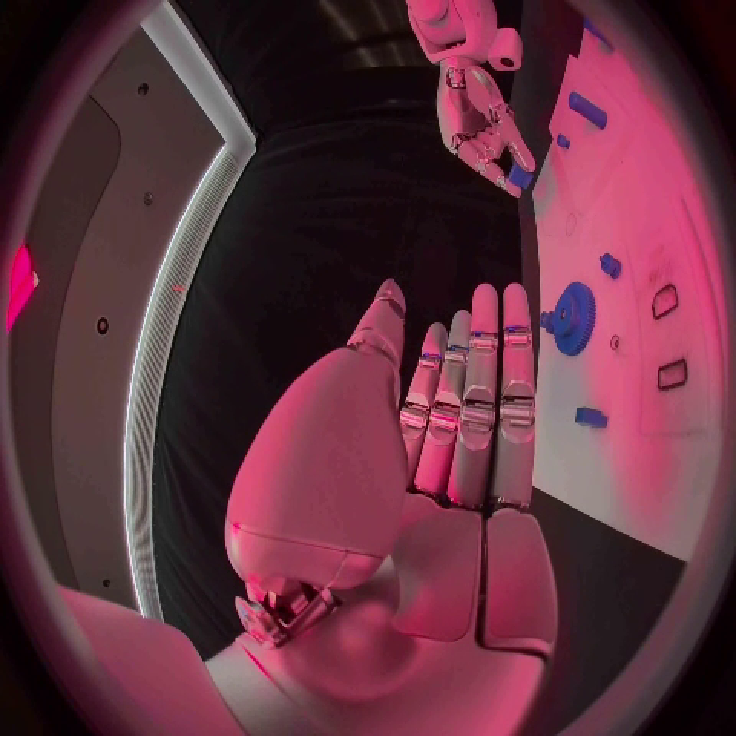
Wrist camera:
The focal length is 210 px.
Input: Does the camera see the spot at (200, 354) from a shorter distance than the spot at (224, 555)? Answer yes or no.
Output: no
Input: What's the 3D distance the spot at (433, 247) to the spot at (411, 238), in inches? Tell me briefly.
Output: Somewhere around 3.1 inches.
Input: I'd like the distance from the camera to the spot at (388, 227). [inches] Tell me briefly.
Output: Somewhere near 26.5 inches.
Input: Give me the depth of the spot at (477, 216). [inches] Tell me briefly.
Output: Maybe 24.1 inches.
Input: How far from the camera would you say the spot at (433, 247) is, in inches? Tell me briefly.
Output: Close to 24.6 inches.
